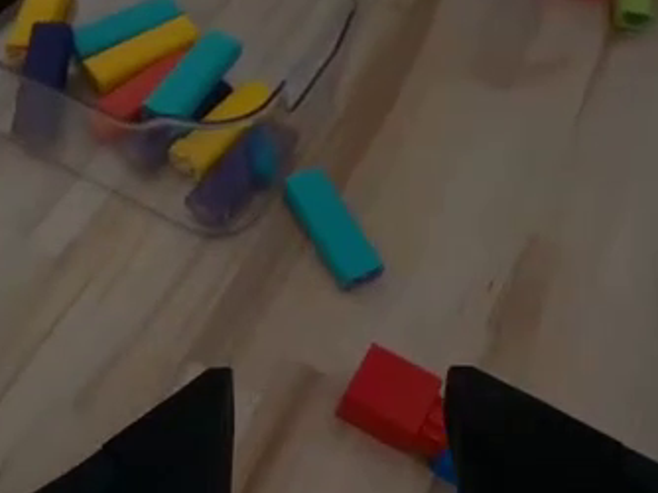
Forward distance along the gripper's pointing direction, fingertips to the red block in m? Format: JSON
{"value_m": 0.16}
What lateral offset do the fingertips have to make up to be aligned with the red block in m? Format: JSON Positive means right.
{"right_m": 0.04}
